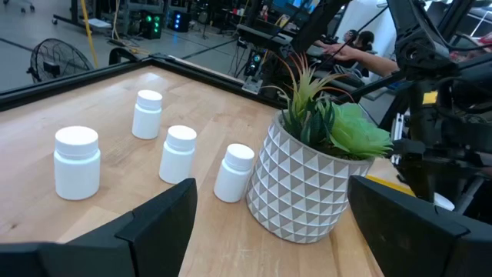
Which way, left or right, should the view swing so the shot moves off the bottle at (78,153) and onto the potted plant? Right
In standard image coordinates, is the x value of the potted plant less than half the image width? No
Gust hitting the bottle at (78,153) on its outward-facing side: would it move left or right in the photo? Right
